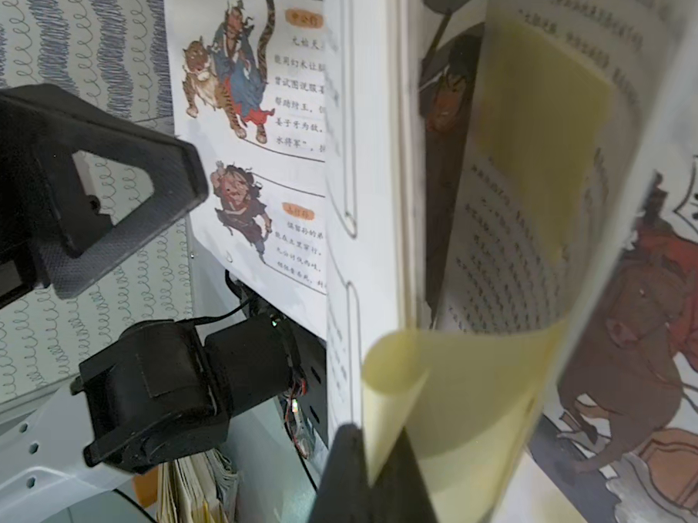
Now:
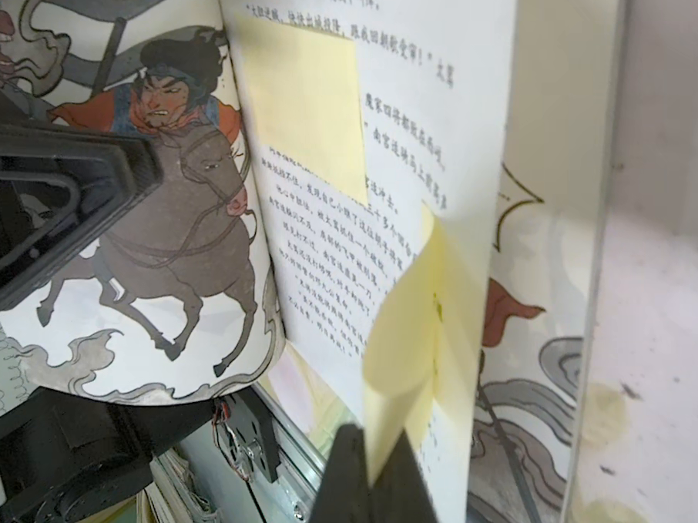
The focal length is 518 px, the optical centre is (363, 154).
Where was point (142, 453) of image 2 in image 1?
[223, 409]
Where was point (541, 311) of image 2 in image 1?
out of view
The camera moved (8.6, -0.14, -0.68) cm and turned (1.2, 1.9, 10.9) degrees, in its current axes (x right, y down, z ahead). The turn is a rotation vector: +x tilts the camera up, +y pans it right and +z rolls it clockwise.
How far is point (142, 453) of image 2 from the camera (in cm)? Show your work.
Same point in image 1: (223, 409)
Lens distortion: small, but non-square pixels can throw off triangulation
Depth by eye ≈ 38.5 cm
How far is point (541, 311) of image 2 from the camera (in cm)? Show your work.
Same point in image 1: out of view, so can't triangulate
Depth by eye ≈ 13.2 cm
